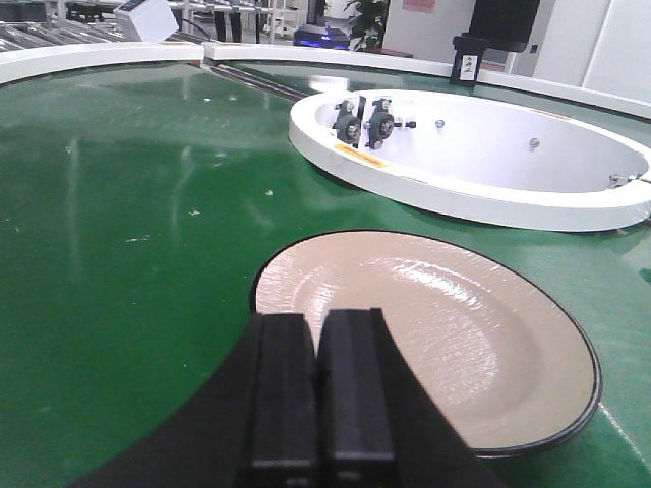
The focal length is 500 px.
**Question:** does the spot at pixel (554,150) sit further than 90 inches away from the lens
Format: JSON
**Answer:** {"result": false}

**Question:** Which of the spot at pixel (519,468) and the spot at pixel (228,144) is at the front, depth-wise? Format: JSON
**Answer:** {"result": "spot at pixel (519,468)"}

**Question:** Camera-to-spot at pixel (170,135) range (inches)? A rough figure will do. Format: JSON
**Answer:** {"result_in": 28}

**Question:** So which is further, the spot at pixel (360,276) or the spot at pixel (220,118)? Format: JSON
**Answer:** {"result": "spot at pixel (220,118)"}

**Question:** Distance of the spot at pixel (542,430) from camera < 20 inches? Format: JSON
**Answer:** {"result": true}

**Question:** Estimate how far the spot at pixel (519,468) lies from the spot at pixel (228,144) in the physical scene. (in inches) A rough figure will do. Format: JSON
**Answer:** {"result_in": 22}

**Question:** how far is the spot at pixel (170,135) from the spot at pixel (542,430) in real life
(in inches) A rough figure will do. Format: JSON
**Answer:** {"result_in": 24}

